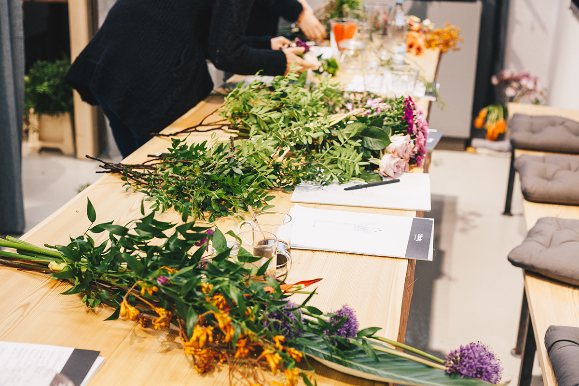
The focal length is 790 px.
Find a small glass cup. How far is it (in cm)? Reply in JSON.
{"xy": [277, 229], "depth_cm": 151.4}
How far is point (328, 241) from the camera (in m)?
1.612
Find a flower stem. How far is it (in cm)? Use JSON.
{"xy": [408, 348], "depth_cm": 128.7}
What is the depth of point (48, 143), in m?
4.131
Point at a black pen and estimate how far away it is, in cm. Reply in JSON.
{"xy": [371, 185], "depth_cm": 185.8}
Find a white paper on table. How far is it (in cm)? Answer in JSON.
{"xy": [362, 234], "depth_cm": 164.5}
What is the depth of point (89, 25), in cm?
381.1
